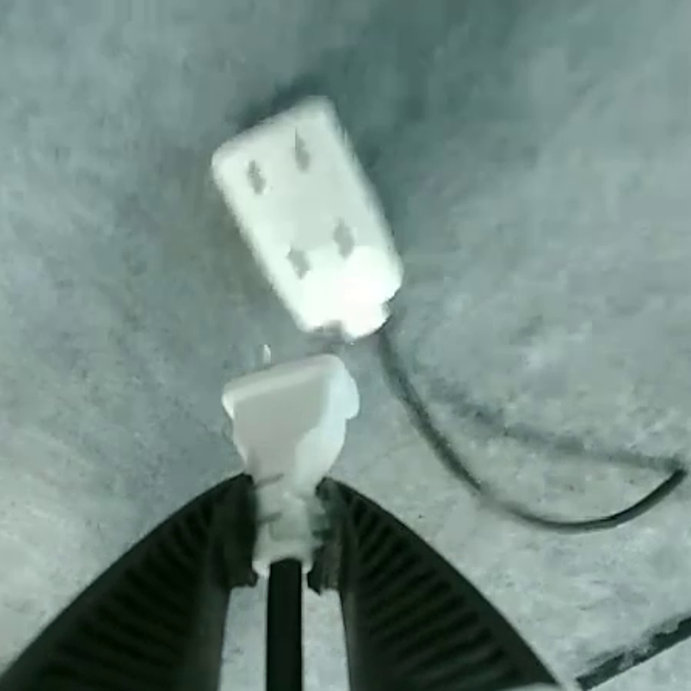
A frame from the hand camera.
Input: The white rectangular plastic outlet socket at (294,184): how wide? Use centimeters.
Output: 3.2 cm
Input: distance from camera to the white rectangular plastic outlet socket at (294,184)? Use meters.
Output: 0.160 m
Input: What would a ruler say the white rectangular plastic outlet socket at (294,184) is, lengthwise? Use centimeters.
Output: 5.6 cm
